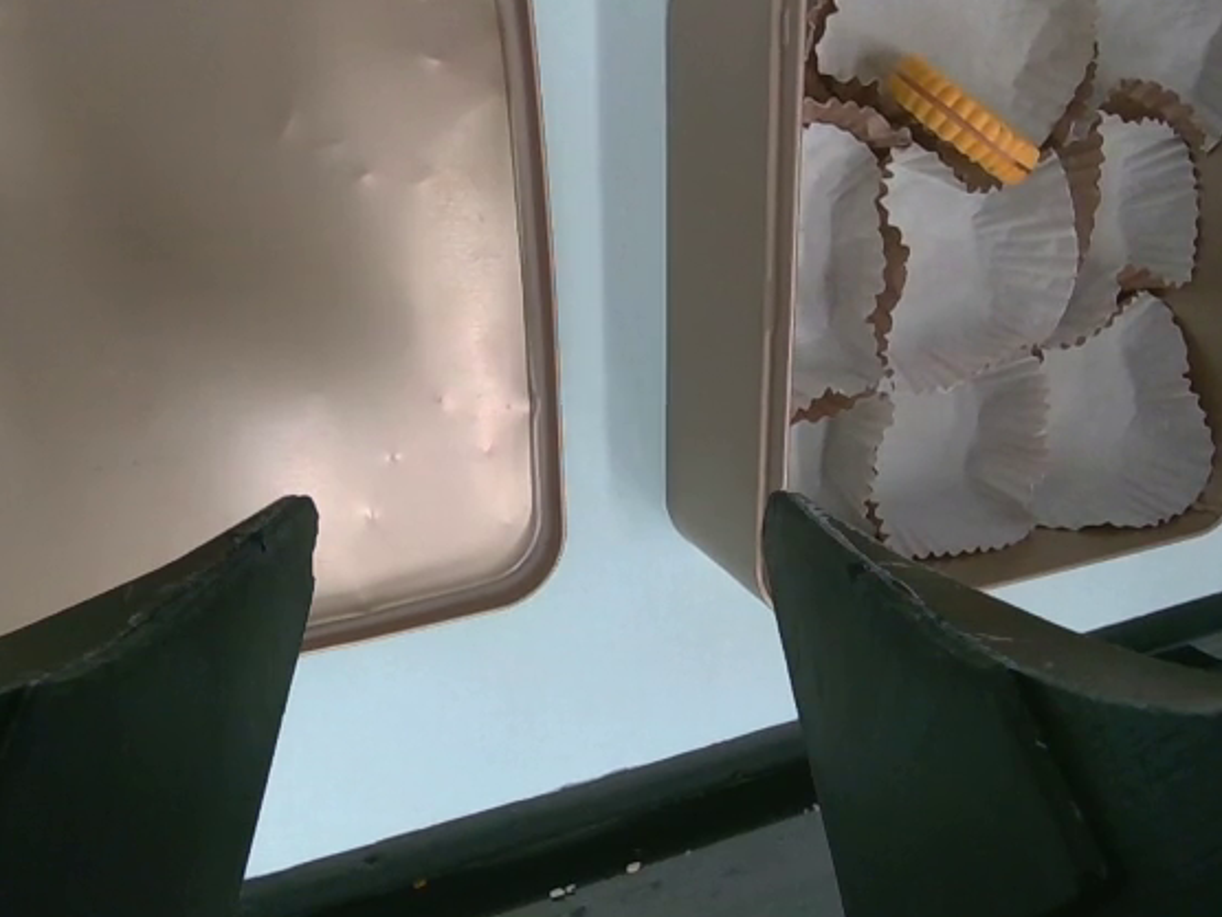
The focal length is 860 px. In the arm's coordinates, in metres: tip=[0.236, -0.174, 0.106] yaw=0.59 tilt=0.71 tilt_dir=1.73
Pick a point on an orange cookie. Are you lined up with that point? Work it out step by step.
Orange cookie: pixel (919, 86)
Going straight down, the gripper lands at: (425, 398)
Gap right in the image ≈ 0.136 m
Gap up in the image ≈ 0.082 m
Image right, in the arm's axes = (cos(yaw), sin(yaw)) = (cos(0.59), sin(0.59)) = (0.831, 0.556)
Image up, in the arm's axes = (-sin(yaw), cos(yaw)) = (-0.556, 0.831)
Move = gap right × image right + gap up × image up = 0.136 × (0.831, 0.556) + 0.082 × (-0.556, 0.831) = (0.067, 0.144) m
Goal = tip + move = (0.236, -0.174) + (0.067, 0.144) = (0.303, -0.030) m
Distance to move = √(0.067² + 0.144²) = 0.159 m
Lined up (within 0.02 m)? 0.159 ≥ 0.02, so no
